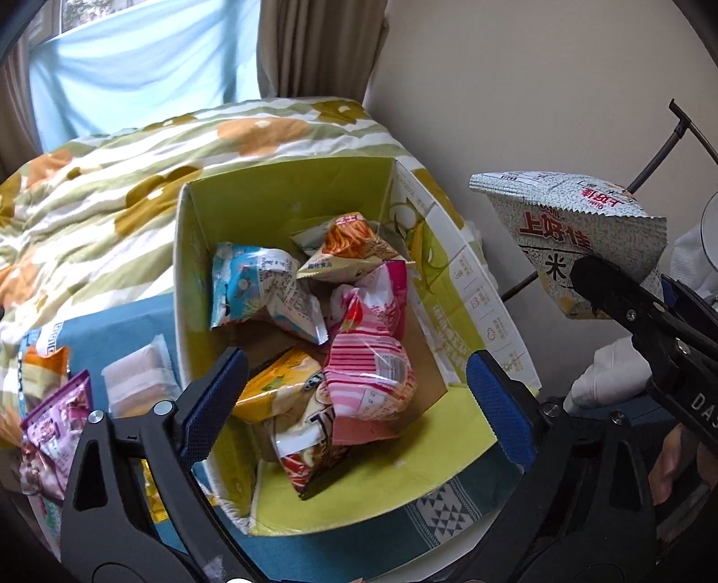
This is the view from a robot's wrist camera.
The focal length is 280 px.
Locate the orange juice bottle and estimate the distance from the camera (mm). This photo doesn't show any orange juice bottle.
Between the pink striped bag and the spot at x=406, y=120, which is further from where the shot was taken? The spot at x=406, y=120.
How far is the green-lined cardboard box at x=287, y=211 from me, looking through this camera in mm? 318mm.
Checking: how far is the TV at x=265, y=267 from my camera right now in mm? There isn't a TV in this view.
